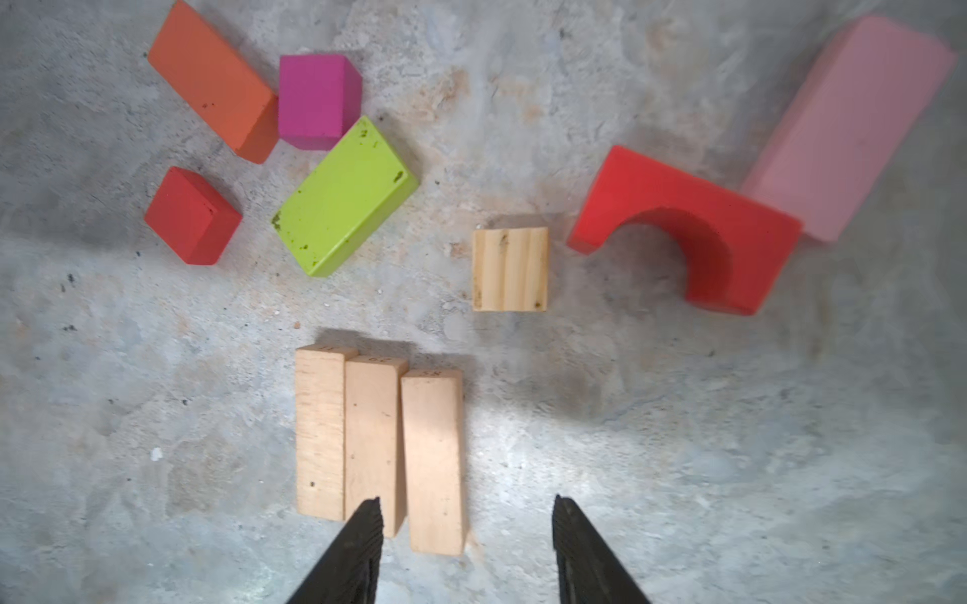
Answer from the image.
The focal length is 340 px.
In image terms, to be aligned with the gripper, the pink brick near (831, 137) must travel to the left.
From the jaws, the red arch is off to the right as seen in the photo.
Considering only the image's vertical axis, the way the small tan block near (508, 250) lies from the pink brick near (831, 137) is down.
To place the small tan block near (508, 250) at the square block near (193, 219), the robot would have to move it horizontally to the left in the image.
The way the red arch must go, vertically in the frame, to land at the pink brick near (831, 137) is up.
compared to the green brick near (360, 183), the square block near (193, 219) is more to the left in this shot.
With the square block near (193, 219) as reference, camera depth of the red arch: closer.
